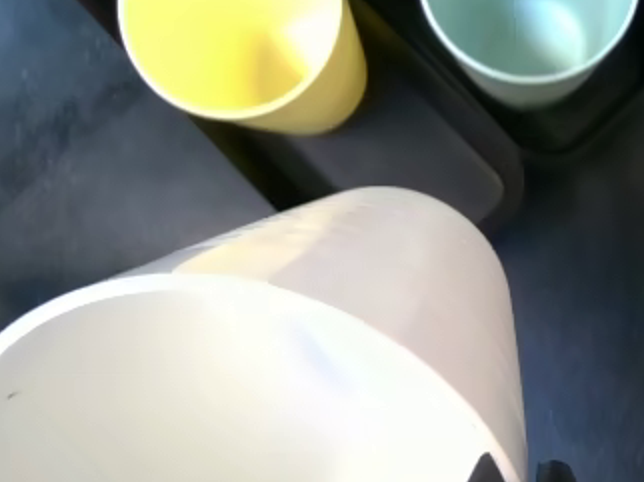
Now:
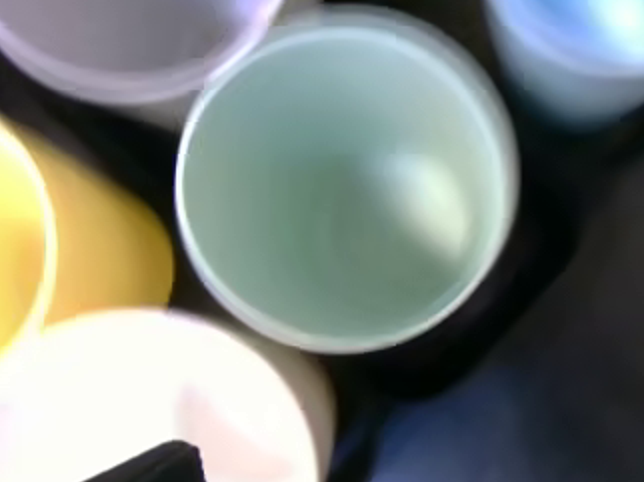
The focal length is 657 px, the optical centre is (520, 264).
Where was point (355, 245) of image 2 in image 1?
[497, 61]
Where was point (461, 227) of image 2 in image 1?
[578, 53]
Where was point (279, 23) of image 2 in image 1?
out of view
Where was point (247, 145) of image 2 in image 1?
out of view
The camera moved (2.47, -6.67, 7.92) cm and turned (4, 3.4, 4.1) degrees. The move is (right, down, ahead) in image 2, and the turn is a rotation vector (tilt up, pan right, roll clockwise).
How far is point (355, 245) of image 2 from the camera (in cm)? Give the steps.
Match in image 1: (497, 61)
Lens distortion: small
Corrected for the turn = (497, 61) rotated by (-4, -3.4, -4.1) degrees = (446, 113)
Disparity in y = 113 - 245 = -132 px
Pixels from centre = 113 - 264 = -151 px
Depth = (focal length * move down - pixels from centre * move ahead) / disparity = (657 * (-6.67) - (-151) * 7.92) / (-132) = (-4382.19 - (-1195.92)) / (-132) = -3186.27 / (-132) = 24.1 cm
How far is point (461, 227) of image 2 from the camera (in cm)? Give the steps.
Match in image 1: (578, 53)
Lens distortion: small
Corrected for the turn = (578, 53) rotated by (-4, -3.4, -4.1) degrees = (525, 101)
Disparity in y = 101 - 227 = -126 px
Pixels from centre = 101 - 264 = -163 px
Depth = (focal length * move down - pixels from centre * move ahead) / disparity = (657 * (-6.67) - (-163) * 7.92) / (-126) = (-4382.19 - (-1290.96)) / (-126) = -3091.23 / (-126) = 24.5 cm
